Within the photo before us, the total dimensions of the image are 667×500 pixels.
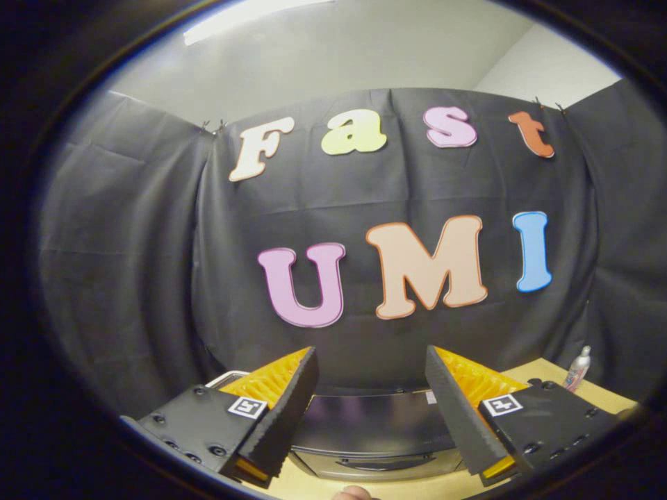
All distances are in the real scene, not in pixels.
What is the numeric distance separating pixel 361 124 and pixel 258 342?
0.951 m

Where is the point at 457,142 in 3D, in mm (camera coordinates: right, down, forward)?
(414, -449, 635)

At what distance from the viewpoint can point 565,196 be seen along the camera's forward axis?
0.509m

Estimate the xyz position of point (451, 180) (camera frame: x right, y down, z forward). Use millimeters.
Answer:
(362, -262, 622)

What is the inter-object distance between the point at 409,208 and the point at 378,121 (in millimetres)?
418

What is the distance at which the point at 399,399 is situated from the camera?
495mm

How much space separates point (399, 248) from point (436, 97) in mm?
767

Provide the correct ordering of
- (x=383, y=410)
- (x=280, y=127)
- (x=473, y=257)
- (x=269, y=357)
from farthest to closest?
1. (x=280, y=127)
2. (x=269, y=357)
3. (x=473, y=257)
4. (x=383, y=410)

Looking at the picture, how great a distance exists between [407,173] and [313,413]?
864 mm

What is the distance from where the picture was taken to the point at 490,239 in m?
0.577

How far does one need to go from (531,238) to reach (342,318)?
2.271 feet

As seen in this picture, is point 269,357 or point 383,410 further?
point 269,357

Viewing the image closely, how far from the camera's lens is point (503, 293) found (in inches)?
21.83

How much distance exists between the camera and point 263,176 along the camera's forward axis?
0.770 m

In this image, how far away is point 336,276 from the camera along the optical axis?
0.648m

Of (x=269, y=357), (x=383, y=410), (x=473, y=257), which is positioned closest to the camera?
(x=383, y=410)

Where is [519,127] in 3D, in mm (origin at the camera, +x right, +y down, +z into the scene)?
(740, -630, 579)

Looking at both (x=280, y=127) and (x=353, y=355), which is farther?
(x=280, y=127)

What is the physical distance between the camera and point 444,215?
2.011 ft

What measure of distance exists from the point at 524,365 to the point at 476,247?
0.565 m

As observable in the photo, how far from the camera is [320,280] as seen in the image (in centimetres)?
65.9

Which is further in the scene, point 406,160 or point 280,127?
point 280,127

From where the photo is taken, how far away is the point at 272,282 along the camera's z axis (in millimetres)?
696
